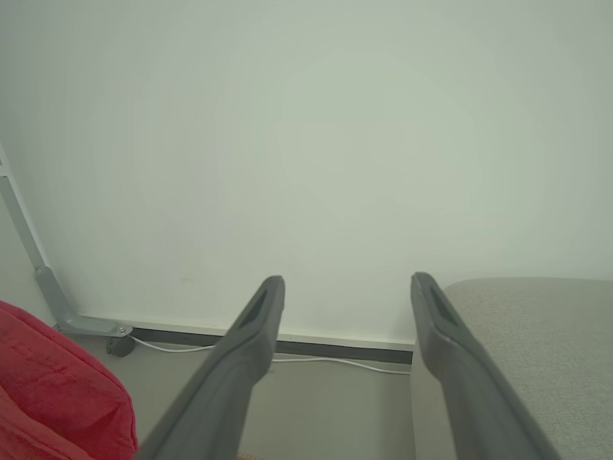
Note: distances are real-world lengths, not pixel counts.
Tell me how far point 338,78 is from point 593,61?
420mm

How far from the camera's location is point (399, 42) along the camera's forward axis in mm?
533

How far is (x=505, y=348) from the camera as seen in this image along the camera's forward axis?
1.111 ft

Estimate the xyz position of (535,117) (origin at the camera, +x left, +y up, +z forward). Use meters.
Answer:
(-0.398, 0.199, 0.519)

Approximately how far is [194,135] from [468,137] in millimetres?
535

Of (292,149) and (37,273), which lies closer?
(292,149)

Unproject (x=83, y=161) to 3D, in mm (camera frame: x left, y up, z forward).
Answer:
(494, 151, 764)

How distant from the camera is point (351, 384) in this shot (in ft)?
2.422

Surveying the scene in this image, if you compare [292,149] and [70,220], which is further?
[70,220]

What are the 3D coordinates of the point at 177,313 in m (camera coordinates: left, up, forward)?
(0.355, -0.231, 0.896)

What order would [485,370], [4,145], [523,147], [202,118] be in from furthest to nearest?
[4,145] → [202,118] → [523,147] → [485,370]

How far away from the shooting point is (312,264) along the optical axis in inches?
29.21

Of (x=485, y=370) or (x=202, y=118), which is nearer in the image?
(x=485, y=370)

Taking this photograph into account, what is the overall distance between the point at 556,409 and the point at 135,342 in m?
0.995

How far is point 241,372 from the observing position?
3.04 inches

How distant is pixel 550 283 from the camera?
1.521ft

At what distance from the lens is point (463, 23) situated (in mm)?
499

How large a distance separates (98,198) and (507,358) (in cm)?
88.2

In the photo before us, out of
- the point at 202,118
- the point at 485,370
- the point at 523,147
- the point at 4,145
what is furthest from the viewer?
the point at 4,145

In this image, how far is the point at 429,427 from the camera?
0.387 meters

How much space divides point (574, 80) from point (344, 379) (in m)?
0.766

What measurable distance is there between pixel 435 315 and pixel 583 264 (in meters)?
0.743

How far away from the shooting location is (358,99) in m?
0.583
